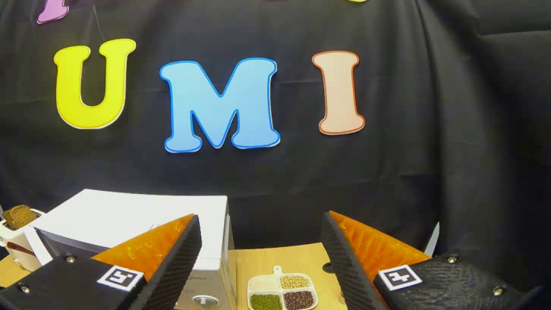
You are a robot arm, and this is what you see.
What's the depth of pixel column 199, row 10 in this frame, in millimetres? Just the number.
589
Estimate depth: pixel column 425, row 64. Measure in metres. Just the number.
0.677
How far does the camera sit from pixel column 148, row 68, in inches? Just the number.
23.6
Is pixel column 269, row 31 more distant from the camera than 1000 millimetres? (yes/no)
no
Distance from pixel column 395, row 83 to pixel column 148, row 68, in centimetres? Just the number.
81.2
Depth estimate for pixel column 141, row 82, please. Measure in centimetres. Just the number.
60.5
